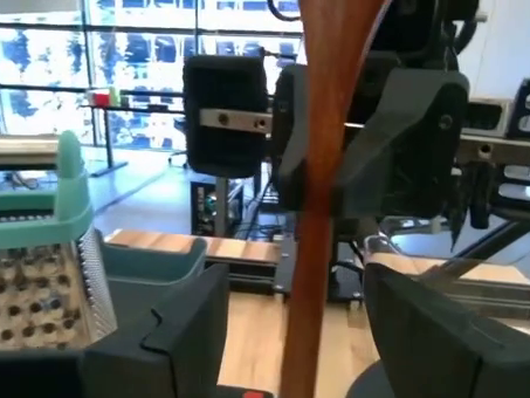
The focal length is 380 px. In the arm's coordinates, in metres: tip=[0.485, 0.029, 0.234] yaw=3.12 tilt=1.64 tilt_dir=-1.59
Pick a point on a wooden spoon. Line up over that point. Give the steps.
Wooden spoon: pixel (339, 21)
Going straight down, the gripper lands at: (297, 324)
Gap right in the picture ~ 0.006 m
Gap up in the picture ~ 0.007 m
Picture right, in the arm's axes = (cos(yaw), sin(yaw)) = (cos(3.12), sin(3.12)) = (-1.000, 0.022)
Picture up, in the arm's axes = (-sin(yaw), cos(yaw)) = (-0.022, -1.000)
Move = gap right * picture right + gap up * picture up = 0.006 * (-1.000, 0.022) + 0.007 * (-0.022, -1.000) = (-0.006, -0.007) m
Target = tip + move = (0.485, 0.029) + (-0.006, -0.007) = (0.479, 0.022) m
Distance to move = sqrt((-0.006)**2 + (-0.007)**2) = 0.009 m
Already lined up (within 0.02 m)? 0.009 < 0.02, so yes
